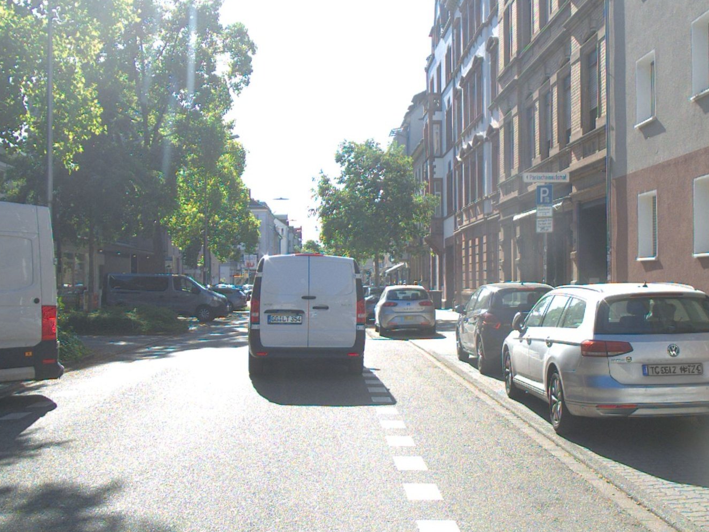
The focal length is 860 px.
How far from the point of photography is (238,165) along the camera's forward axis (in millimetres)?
45250

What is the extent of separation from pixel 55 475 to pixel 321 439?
2494mm

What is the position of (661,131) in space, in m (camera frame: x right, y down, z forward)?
(6.35, -2.66, 17.65)

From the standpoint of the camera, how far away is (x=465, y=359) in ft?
55.3

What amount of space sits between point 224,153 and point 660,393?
38731 mm

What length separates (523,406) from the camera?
10.7 m

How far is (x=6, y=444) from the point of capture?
8.37 meters

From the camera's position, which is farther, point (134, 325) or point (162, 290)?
point (162, 290)

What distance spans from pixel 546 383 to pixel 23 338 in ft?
21.4

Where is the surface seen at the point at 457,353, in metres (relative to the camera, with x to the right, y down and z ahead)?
(2.18, 1.76, 18.11)

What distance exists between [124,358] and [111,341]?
5615 millimetres

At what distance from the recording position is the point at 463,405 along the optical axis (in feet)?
35.1

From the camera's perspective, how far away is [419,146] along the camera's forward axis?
61137 millimetres

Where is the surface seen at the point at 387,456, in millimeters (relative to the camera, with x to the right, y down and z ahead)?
(295, 1610, 7630)

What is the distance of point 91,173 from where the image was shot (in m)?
27.1

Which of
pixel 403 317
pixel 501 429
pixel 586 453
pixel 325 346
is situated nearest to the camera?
pixel 586 453

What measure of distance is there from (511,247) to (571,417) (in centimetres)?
2536

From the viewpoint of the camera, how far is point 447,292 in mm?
50554

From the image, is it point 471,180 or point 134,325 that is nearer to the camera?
point 134,325

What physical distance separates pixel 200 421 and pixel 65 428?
137cm

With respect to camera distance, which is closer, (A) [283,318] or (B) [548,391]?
(B) [548,391]

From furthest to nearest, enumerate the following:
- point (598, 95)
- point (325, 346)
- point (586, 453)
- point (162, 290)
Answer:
point (162, 290)
point (598, 95)
point (325, 346)
point (586, 453)

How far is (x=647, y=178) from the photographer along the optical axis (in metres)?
18.4
